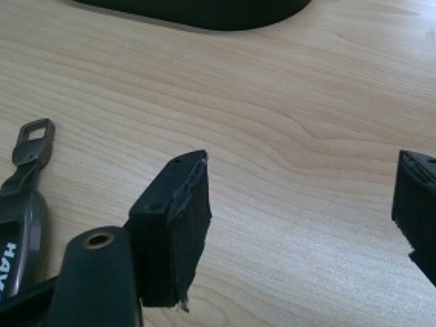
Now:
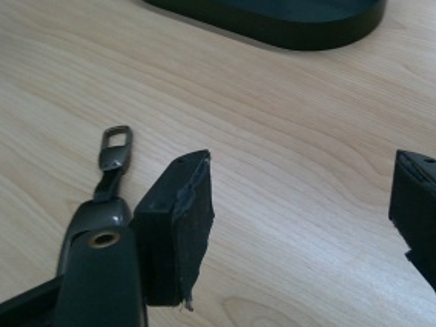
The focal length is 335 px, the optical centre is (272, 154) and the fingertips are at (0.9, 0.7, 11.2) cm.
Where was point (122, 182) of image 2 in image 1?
[41, 176]
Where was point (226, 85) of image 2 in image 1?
[156, 70]
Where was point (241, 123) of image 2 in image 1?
[171, 104]
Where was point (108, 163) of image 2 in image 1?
[22, 157]
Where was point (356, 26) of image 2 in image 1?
[289, 0]
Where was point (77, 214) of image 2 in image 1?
out of view
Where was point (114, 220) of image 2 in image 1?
[24, 214]
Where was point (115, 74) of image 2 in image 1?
[39, 71]
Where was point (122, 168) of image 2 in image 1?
[39, 160]
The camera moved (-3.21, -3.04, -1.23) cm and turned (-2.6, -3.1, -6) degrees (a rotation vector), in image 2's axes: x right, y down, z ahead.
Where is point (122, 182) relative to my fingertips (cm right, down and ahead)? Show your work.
Same point in image 1: (41, 176)
Lens distortion: small
Corrected for the turn = (41, 176) rotated by (2.6, 3.1, 6) degrees = (67, 138)
Disparity in x = 67 − 122 = -55 px
Pixels from centre = 67 − 272 = -205 px
Depth = (focal length × move right − pixels from centre × move ahead) ÷ disparity = (335 × (-3.21) − (-205) × (-1.23)) ÷ (-55) = (-1075.35 − 252.15) ÷ (-55) = -1327.5 ÷ (-55) = 24.1 cm
Right of the camera = (x − centre x) × depth ÷ focal length = (122 − 272) × 24.1 ÷ 335 = -10.8 cm
Down from the camera = (y − centre y) × depth ÷ focal length = (182 − 154) × 24.1 ÷ 335 = 2.0 cm
From the fingertips = (right, down, depth) − fingertips = (-10.8, 2.0, 24.1) − (0.9, 0.7, 11.2) = (-11.7, 1.3, 12.9) cm
Would the fingertips close on that exact spot? no
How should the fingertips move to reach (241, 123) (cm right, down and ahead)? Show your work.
Same point in image 1: (171, 104)
Lens distortion: small
Corrected for the turn = (171, 104) rotated by (2.6, 3.1, 6) degrees = (196, 80)
Disparity in x = 196 − 241 = -45 px
Pixels from centre = 196 − 272 = -76 px
Depth = (focal length × move right − pixels from centre × move ahead) ÷ disparity = (335 × (-3.21) − (-76) × (-1.23)) ÷ (-45) = (-1075.35 − 93.48) ÷ (-45) = -1168.83 ÷ (-45) = 26.0 cm
Right of the camera = (x − centre x) × depth ÷ focal length = (241 − 272) × 26.0 ÷ 335 = -2.4 cm
Down from the camera = (y − centre y) × depth ÷ focal length = (123 − 154) × 26.0 ÷ 335 = -2.4 cm
From the fingertips = (right, down, depth) − fingertips = (-2.4, -2.4, 26.0) − (0.9, 0.7, 11.2) = (-3.3, -3.1, 14.8) cm
Would the fingertips close on that exact spot? no
